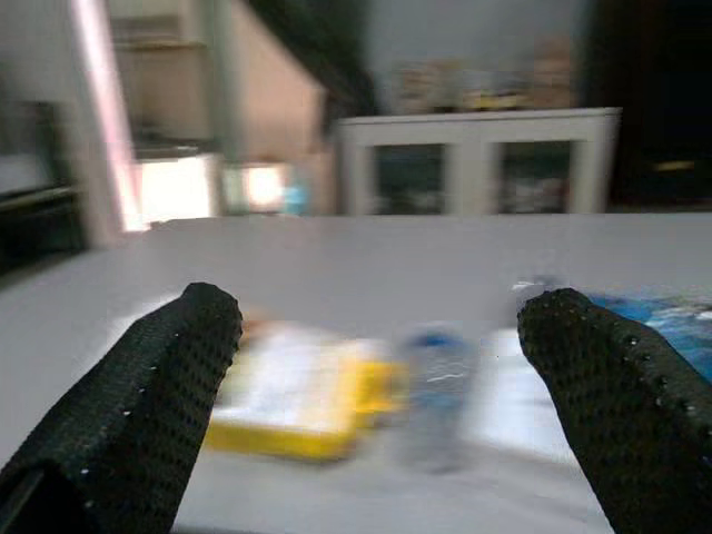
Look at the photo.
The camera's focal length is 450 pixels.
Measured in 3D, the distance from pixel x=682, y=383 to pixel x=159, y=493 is 0.077 meters.
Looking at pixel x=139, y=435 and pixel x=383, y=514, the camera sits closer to pixel x=139, y=435.
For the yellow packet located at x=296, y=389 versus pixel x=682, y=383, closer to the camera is pixel x=682, y=383.
